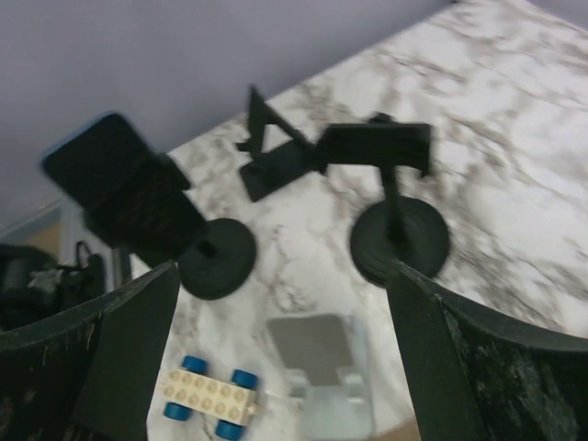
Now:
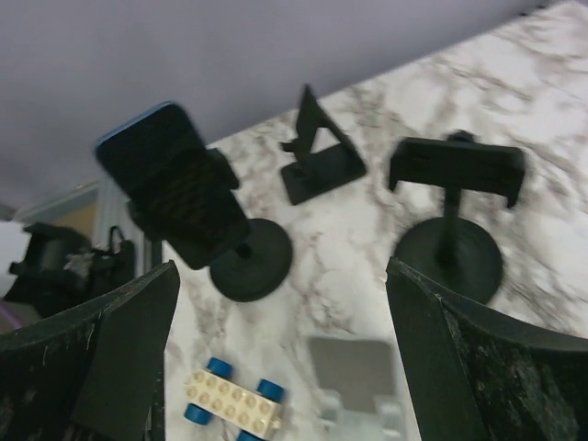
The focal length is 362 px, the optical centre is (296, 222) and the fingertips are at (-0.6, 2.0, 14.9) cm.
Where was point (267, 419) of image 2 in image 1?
[242, 406]
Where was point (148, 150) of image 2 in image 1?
[95, 159]
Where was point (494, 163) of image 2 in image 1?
[403, 138]
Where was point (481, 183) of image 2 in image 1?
[396, 158]
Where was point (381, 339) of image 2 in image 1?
[332, 312]
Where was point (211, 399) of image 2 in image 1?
[188, 394]
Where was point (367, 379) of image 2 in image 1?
[327, 354]
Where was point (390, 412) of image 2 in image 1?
[353, 382]
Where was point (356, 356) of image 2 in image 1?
[313, 332]
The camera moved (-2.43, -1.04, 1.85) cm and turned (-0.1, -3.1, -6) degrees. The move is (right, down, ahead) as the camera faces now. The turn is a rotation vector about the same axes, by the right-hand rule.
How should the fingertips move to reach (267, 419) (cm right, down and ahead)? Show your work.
Same point in image 1: (242, 406)
Lens distortion: small
Without the rotation = (242, 406) rotated by (0.1, 3.1, 6) degrees = (243, 398)
Parallax in x = 243 - 267 = -24 px
Pixels from centre = 243 - 296 = -53 px
Depth = (focal length * move right - pixels from centre * move ahead) / parallax = (362 * (-2.43) - (-53) * 1.85) / (-24) = (-879.66 - (-98.05)) / (-24) = -781.61 / (-24) = 32.6 cm
Right of the camera: about -2.6 cm
Down from the camera: about 17.9 cm
Offset = (right, down, depth) - fingertips = (-2.6, 17.9, 32.6) - (-0.6, 2.0, 14.9) = (-2.0, 15.9, 17.7) cm
Between the fingers? no
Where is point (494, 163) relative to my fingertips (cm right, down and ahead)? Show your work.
Same point in image 1: (403, 138)
Lens distortion: small
Without the rotation = (403, 138) rotated by (0.1, 3.1, 6) degrees = (433, 149)
Parallax in x = 433 - 494 = -61 px
Pixels from centre = 433 - 296 = 137 px
Depth = (focal length * move right - pixels from centre * move ahead) / parallax = (362 * (-2.43) - 137 * 1.85) / (-61) = (-879.66 - 253.45) / (-61) = -1133.11 / (-61) = 18.6 cm
Right of the camera: about 10.4 cm
Down from the camera: about -3.1 cm
Offset = (right, down, depth) - fingertips = (10.4, -3.1, 18.6) - (-0.6, 2.0, 14.9) = (11.0, -5.1, 3.7) cm
Between the fingers? no
